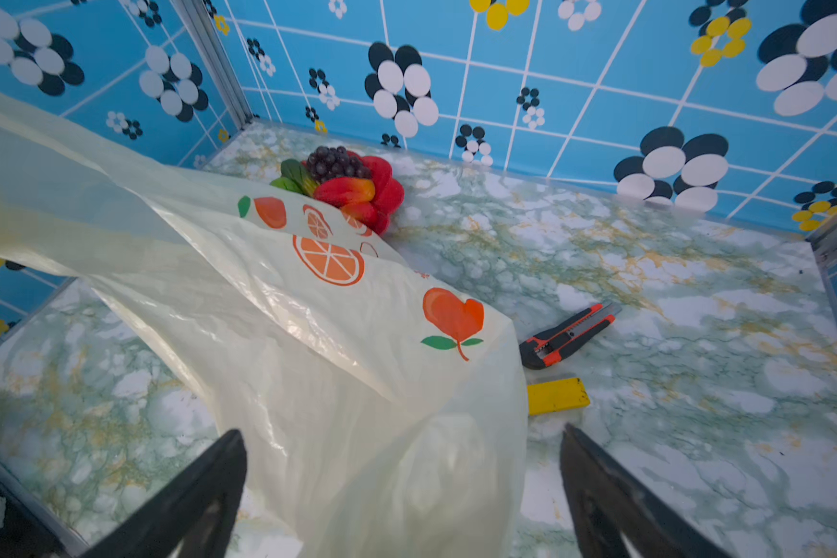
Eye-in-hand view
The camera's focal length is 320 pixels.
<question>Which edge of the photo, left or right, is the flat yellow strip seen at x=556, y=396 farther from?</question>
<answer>Left.</answer>
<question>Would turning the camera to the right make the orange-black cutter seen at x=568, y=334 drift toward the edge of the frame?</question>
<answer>No.</answer>
